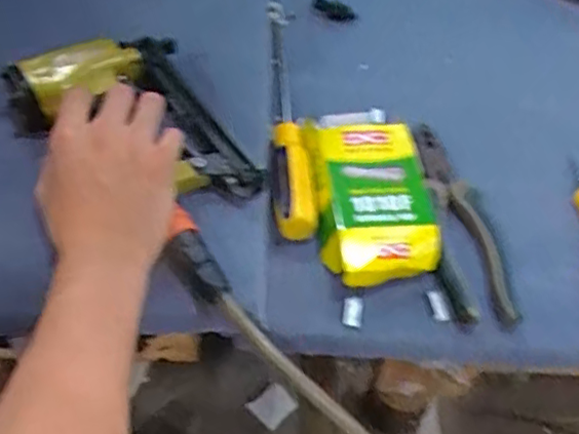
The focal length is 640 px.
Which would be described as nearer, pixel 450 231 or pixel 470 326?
pixel 470 326

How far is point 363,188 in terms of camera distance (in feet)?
1.63

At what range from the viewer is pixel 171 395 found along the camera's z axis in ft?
3.98

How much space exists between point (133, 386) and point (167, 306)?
2.809 feet

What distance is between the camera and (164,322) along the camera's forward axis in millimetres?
432

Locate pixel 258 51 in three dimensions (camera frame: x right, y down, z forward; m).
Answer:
(-0.042, -0.224, 0.867)

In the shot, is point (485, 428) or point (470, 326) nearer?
point (470, 326)

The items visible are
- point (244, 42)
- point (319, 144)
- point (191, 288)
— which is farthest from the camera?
point (244, 42)

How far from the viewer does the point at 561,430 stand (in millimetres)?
1194

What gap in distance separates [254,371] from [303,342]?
0.81 metres

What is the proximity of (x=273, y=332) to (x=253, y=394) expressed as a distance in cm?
80.6

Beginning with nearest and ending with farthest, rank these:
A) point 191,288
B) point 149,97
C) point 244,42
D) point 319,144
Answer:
point 191,288, point 149,97, point 319,144, point 244,42

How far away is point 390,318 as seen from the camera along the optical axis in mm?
459

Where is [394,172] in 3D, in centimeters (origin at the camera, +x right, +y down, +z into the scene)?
(8.4, -3.5, 51.2)

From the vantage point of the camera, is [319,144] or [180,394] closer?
[319,144]

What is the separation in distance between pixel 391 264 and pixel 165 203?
16.7 cm

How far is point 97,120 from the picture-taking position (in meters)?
0.47

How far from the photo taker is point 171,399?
1204 mm

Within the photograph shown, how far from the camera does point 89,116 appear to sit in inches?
18.74

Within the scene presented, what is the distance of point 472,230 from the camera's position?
506 millimetres

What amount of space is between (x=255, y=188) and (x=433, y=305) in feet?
0.52

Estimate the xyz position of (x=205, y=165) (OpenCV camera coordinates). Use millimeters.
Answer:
(-63, -39, 485)

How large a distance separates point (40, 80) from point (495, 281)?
42.2 cm
